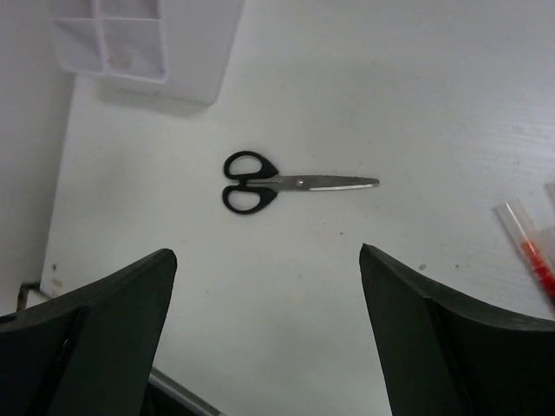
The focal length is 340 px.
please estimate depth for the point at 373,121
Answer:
The point at 373,121 sits about 29.1 cm away.
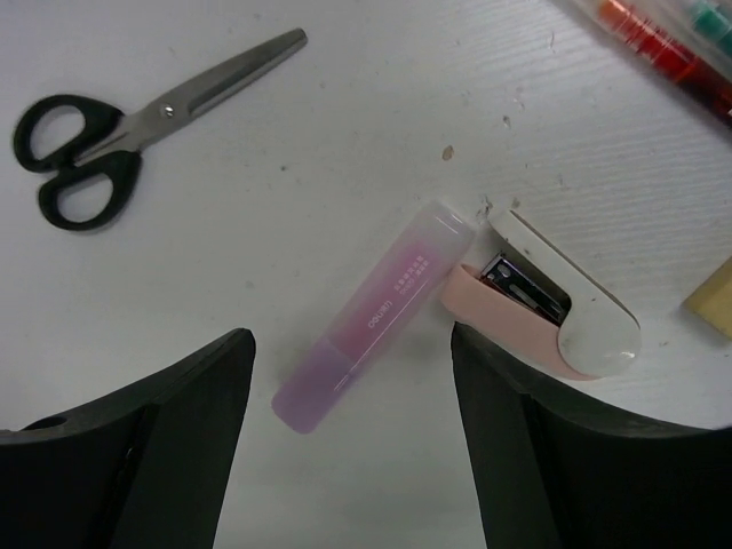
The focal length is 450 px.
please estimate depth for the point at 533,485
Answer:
The point at 533,485 sits about 7.5 cm away.
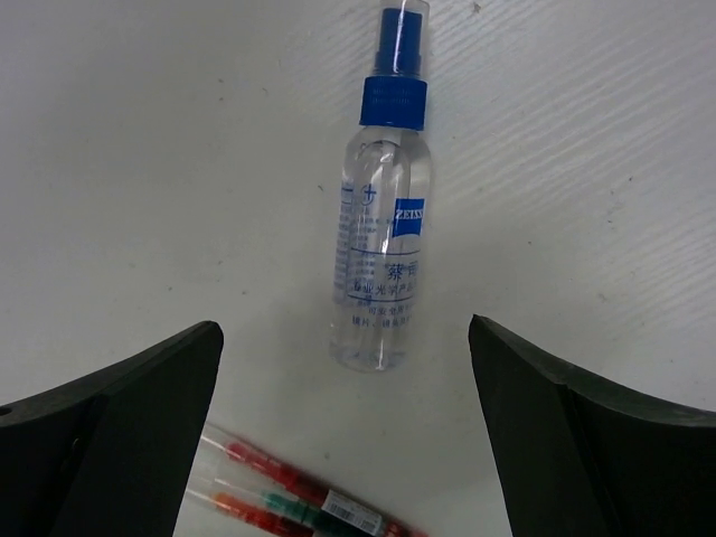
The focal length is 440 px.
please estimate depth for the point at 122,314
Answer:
The point at 122,314 sits about 21.9 cm away.
